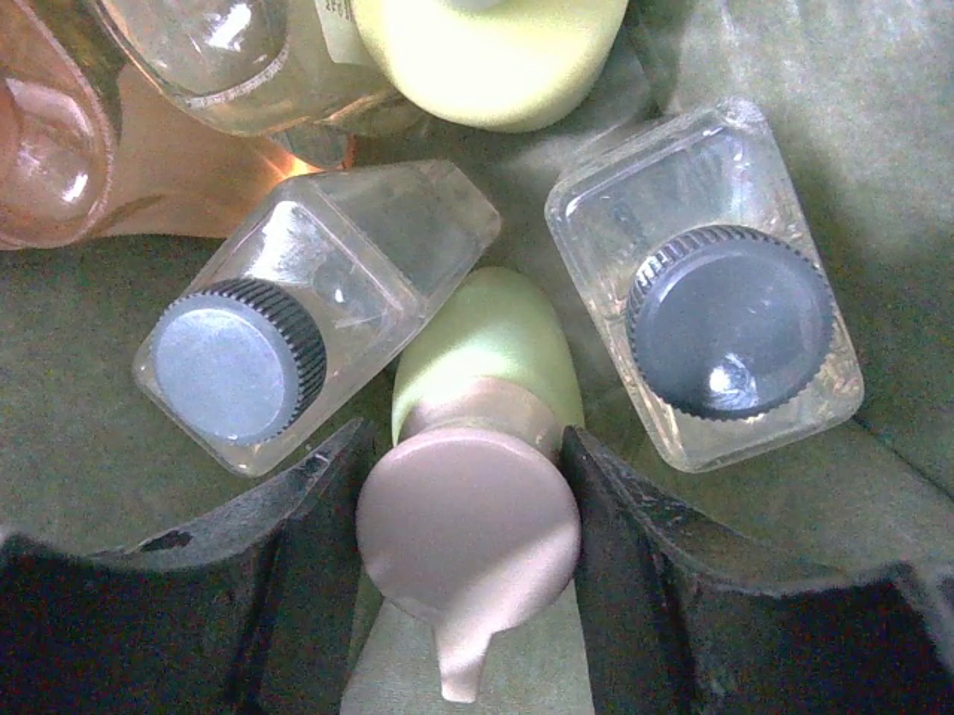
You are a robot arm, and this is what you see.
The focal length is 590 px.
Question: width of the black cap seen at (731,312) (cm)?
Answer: I'd estimate 3.5 cm.

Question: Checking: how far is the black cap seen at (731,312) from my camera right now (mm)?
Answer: Close to 103 mm.

